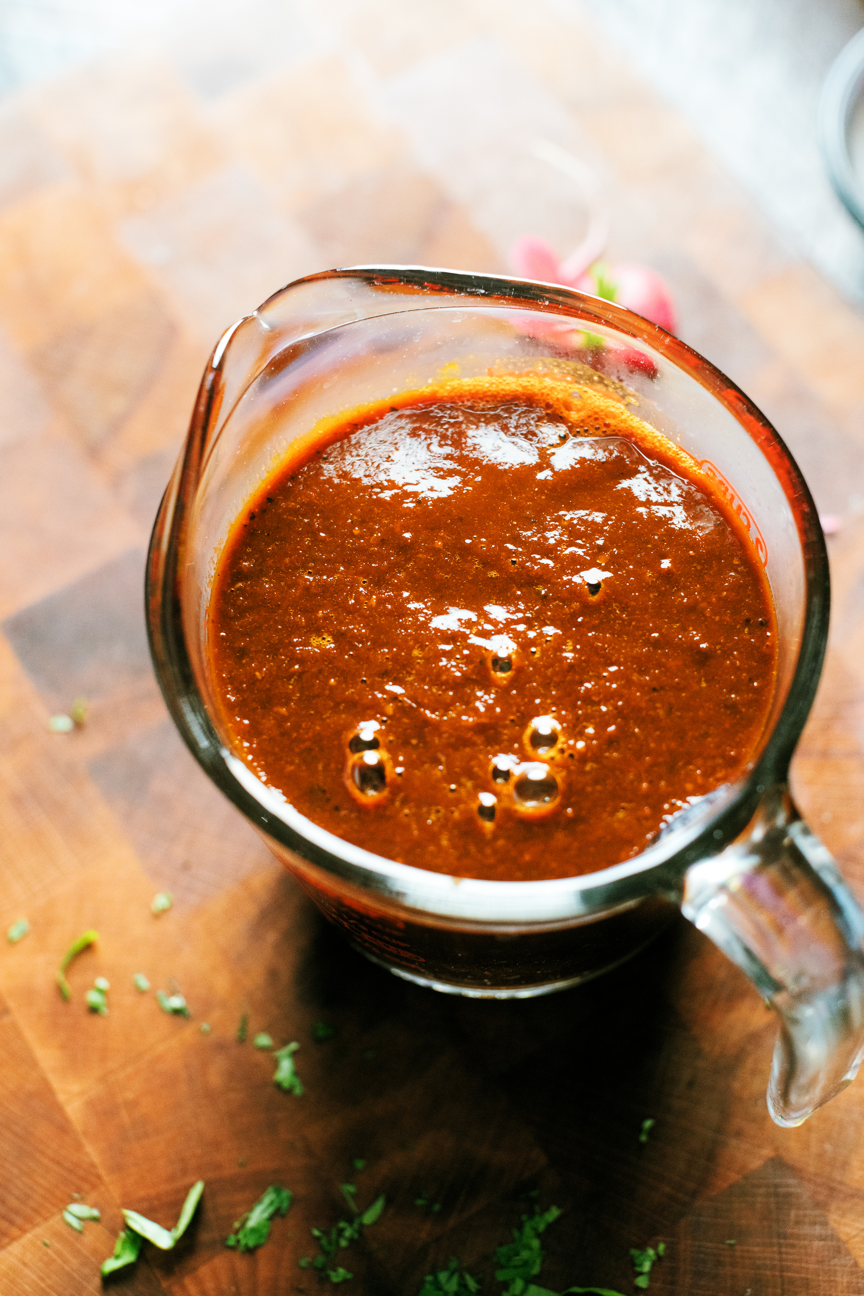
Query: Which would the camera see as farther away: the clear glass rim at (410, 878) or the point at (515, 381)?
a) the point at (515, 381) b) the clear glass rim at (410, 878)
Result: a
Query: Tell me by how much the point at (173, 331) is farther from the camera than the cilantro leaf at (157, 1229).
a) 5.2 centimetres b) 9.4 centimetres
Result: a
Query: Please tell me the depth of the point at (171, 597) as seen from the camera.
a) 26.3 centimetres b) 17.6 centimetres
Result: a
